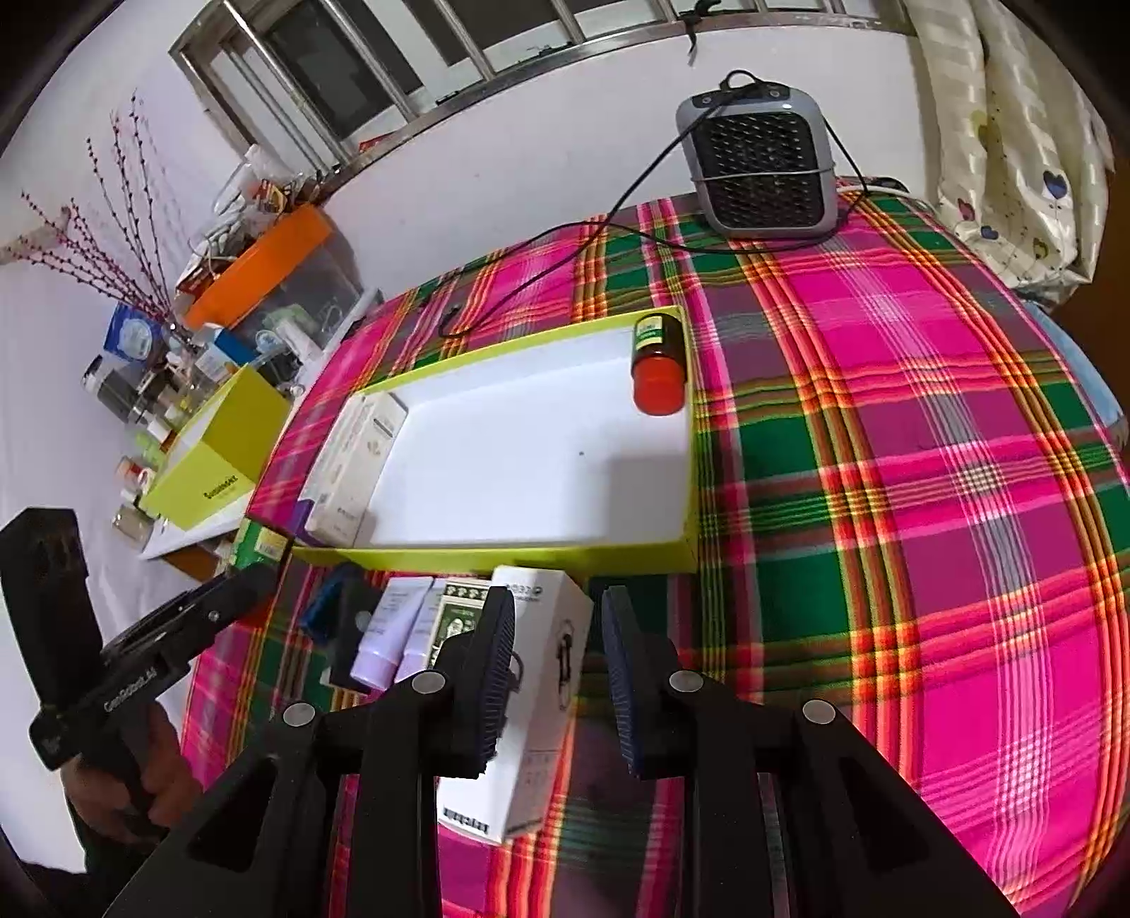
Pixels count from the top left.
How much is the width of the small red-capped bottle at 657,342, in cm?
About 2.8 centimeters across.
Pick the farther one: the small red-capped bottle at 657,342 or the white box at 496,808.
The small red-capped bottle, by depth.
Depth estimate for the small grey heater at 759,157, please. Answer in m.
The small grey heater at 759,157 sits about 0.231 meters away.
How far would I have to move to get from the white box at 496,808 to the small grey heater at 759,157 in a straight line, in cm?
They're about 40.8 centimeters apart.
